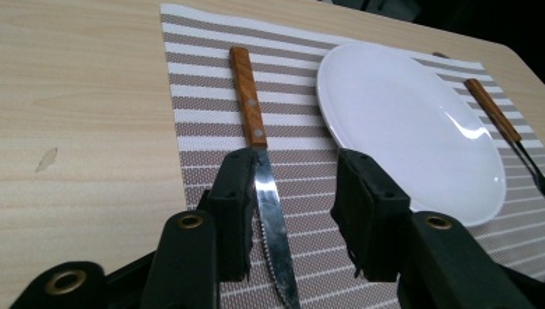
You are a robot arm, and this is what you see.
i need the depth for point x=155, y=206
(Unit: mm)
168 millimeters
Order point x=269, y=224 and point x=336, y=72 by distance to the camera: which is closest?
point x=269, y=224
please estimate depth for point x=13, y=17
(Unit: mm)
200 millimeters
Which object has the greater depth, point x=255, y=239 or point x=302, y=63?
point x=302, y=63
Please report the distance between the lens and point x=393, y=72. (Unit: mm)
324 millimeters
